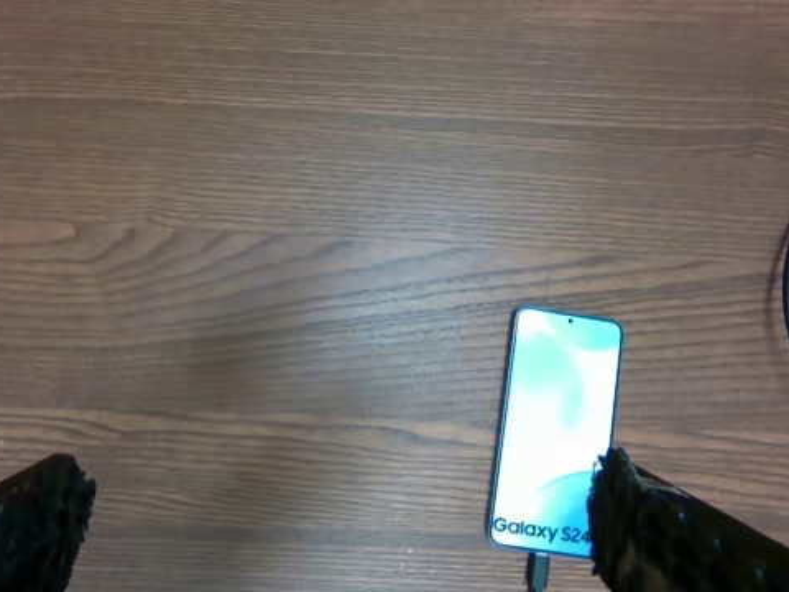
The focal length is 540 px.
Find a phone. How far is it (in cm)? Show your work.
Position in the image: (566, 351)
Edges: (540, 550), (571, 314)
Size in pixels = sqrt((571 - 540)^2 + (550 - 314)^2) = 238 px
Real size: about 15.6 cm
Depth = focal length * real size / size in pixels = 540 * 15.6 / 238 = 35.4 cm
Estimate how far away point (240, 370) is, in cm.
35.4
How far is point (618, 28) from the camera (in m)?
0.40
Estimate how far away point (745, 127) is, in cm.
39.3
